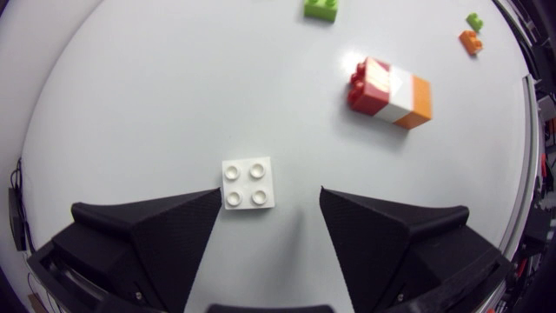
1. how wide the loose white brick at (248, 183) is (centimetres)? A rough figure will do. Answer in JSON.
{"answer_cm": 3}
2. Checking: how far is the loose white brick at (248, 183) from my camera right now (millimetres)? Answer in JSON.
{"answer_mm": 118}
